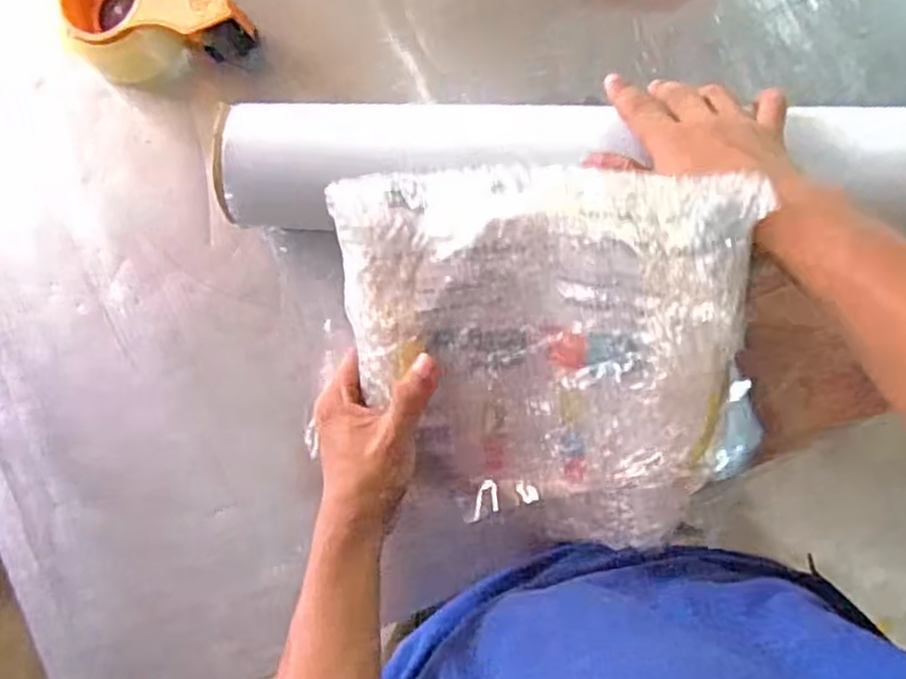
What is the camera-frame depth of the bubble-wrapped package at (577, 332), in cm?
47.6
